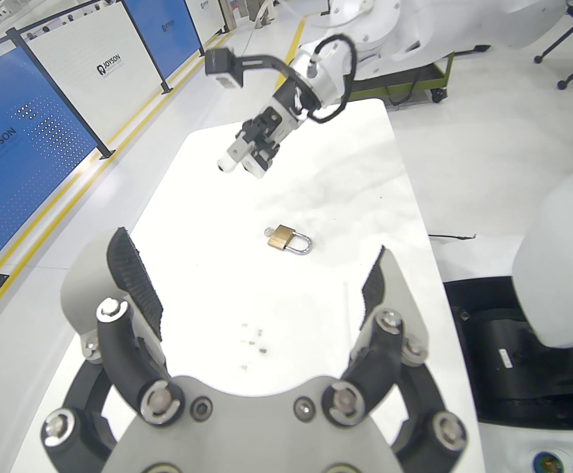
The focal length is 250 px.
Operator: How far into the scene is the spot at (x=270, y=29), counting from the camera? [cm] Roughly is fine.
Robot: 380 cm
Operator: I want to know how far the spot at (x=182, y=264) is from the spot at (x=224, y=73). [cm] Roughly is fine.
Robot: 32 cm
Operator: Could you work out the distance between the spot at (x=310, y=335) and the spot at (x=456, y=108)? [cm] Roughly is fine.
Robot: 194 cm
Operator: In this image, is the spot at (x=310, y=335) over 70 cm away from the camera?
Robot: No
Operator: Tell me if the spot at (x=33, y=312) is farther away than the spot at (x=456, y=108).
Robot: No
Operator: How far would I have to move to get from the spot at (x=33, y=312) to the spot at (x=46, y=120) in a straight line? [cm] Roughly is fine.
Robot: 148 cm
